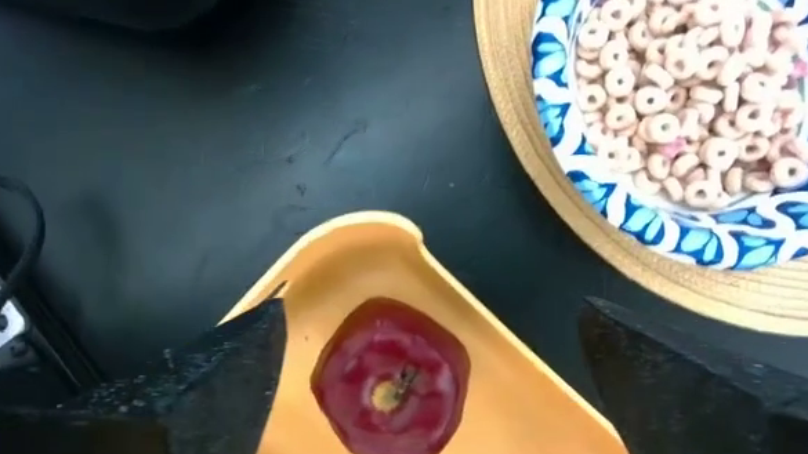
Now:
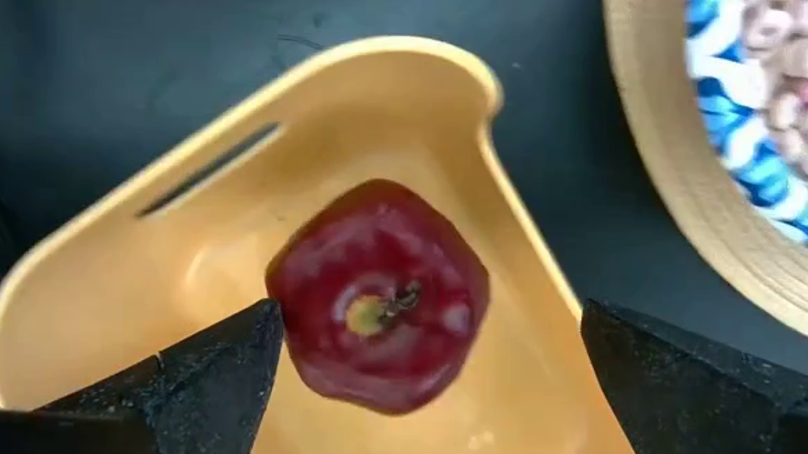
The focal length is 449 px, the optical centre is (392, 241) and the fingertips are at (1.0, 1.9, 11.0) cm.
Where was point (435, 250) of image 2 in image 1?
[420, 340]
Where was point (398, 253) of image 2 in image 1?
[396, 349]
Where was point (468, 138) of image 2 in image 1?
[420, 257]
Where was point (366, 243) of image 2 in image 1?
[373, 348]
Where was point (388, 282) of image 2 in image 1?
[394, 369]
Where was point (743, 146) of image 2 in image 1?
[617, 208]
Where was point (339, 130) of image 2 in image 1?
[331, 265]
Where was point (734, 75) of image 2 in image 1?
[589, 164]
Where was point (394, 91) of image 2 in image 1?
[362, 238]
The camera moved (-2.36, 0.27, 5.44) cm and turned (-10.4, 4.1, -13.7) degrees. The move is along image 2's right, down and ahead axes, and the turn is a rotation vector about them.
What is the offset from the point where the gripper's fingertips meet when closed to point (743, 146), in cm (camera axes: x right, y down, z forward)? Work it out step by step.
Same point in image 1: (617, 208)
Lens distortion: small
Without the rotation = (617, 208) rotated by (10.4, -4.1, 13.7) degrees = (593, 178)
Shift in x = 593 - 743 = -150 px
Pixels from centre = 593 - 392 = 201 px
Depth = (focal length * move right - pixels from centre * move ahead) / shift = (449 * (-2.36) - 201 * 5.44) / (-150) = (-1059.64 - 1093.44) / (-150) = -2153.08 / (-150) = 14.4 cm
Right of the camera ~ 11.5 cm
Down from the camera ~ -3.1 cm
Offset = (right, down, depth) - fingertips = (11.5, -3.1, 14.4) - (1.0, 1.9, 11.0) = (10.5, -5.0, 3.4) cm
Between the fingers? no
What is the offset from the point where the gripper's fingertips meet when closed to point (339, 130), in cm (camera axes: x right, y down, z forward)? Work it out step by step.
Same point in image 1: (331, 265)
Lens distortion: small
Without the rotation = (331, 265) rotated by (10.4, -4.1, 13.7) degrees = (303, 164)
Shift in x = 303 - 339 = -36 px
Pixels from centre = 303 - 392 = -89 px
Depth = (focal length * move right - pixels from centre * move ahead) / shift = (449 * (-2.36) - (-89) * 5.44) / (-36) = (-1059.64 - (-484.16)) / (-36) = -575.48 / (-36) = 16.0 cm
Right of the camera = (x - centre x) * depth / focal length = (339 - 392) * 16.0 / 449 = -1.9 cm
Down from the camera = (y - centre y) * depth / focal length = (130 - 241) * 16.0 / 449 = -4.0 cm
Offset = (right, down, depth) - fingertips = (-1.9, -4.0, 16.0) - (1.0, 1.9, 11.0) = (-2.9, -5.9, 5.0) cm
Between the fingers? no
